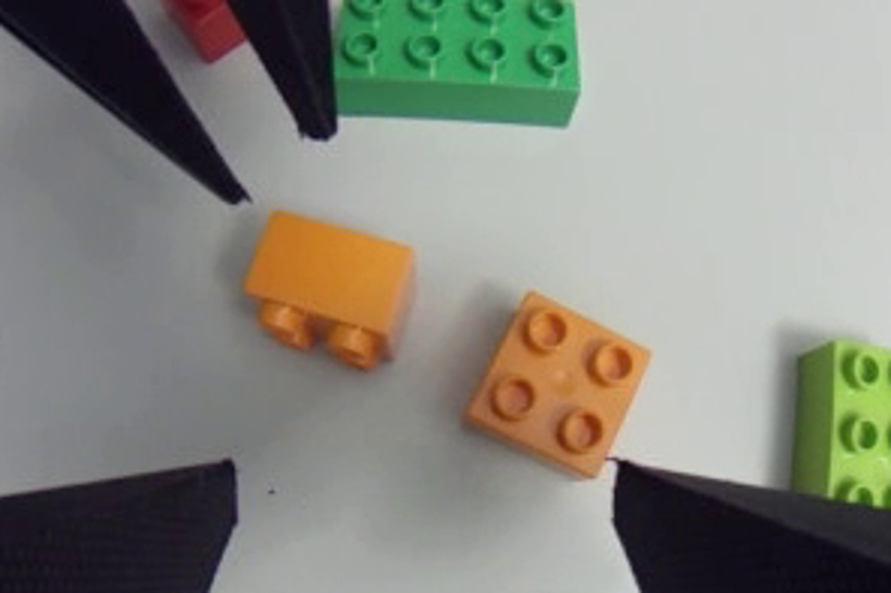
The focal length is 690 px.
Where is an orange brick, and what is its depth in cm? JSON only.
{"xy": [558, 386], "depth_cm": 14.4}
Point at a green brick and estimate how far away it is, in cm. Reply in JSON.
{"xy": [443, 52], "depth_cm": 16.4}
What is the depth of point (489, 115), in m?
0.180
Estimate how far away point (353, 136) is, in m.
0.182
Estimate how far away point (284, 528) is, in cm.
15.3
